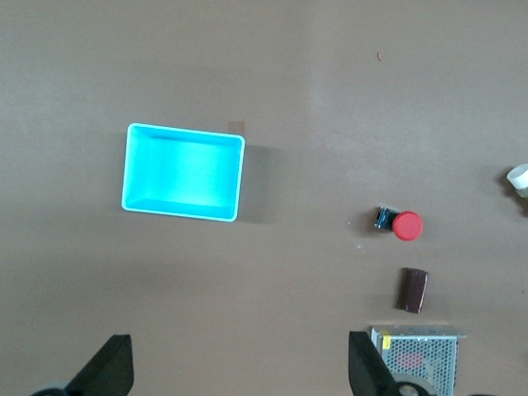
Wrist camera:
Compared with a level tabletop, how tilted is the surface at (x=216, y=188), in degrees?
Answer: 1°
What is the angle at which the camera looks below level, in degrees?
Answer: 84°
